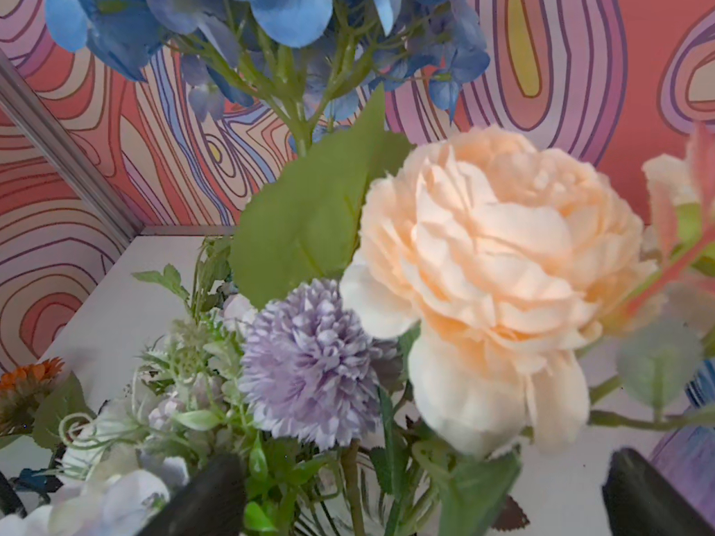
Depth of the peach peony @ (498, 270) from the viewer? 110 millimeters.
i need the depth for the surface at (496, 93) 518 millimeters.
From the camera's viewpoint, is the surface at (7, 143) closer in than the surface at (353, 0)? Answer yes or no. No.
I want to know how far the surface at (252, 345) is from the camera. 181 millimeters.
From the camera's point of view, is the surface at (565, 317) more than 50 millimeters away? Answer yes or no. Yes.
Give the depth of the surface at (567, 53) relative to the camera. 457 millimeters.
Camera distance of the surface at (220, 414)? 206 millimeters.
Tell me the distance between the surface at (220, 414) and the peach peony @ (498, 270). 141 millimeters.
